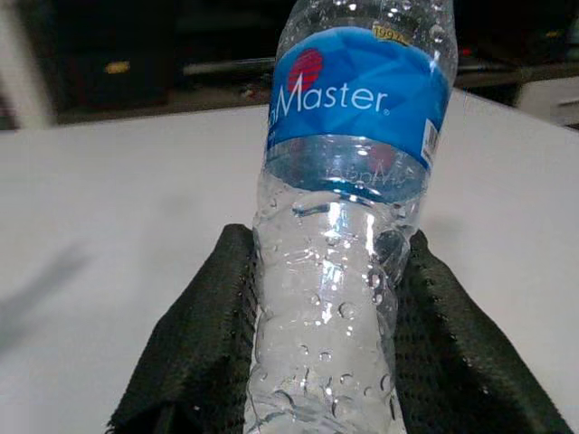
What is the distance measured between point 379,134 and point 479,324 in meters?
0.05

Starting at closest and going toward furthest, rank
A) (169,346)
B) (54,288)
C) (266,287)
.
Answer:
(169,346), (266,287), (54,288)

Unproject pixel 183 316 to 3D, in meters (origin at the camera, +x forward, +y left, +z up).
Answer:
(0.064, 0.019, -0.018)

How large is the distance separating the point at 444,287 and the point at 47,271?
34.3 centimetres

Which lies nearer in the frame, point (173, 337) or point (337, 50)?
point (173, 337)

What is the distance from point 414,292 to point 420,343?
1.0 centimetres

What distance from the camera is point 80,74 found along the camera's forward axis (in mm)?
921

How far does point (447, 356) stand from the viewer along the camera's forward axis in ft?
0.21

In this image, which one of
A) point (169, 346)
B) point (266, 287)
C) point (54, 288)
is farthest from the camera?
point (54, 288)

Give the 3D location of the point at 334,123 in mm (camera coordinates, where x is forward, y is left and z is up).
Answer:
(91, -11, 22)

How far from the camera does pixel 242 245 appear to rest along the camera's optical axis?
0.293ft

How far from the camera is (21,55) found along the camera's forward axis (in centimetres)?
87.2

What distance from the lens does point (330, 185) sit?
0.09 meters

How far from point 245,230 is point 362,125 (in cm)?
4.1

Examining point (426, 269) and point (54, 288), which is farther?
point (54, 288)

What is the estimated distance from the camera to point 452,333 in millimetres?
62

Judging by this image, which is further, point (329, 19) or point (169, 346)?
point (329, 19)

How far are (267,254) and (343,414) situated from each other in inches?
1.51

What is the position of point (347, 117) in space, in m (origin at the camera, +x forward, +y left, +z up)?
(0.090, -0.014, 0.024)

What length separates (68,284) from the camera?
0.988 feet

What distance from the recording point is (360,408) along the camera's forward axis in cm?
7.5

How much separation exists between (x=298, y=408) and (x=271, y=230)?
4.1 centimetres

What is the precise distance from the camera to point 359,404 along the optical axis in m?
0.07
